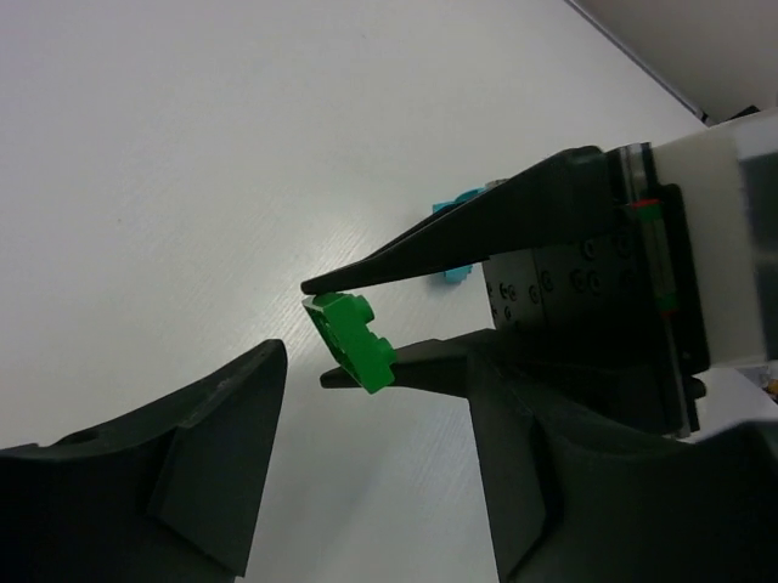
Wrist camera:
- With a tolerance of 25 mm, is the gripper pointed at the curved green brick?
- Yes
- How far should the end effector advance along its axis to be level with the curved green brick, in millimetres?
- 6 mm
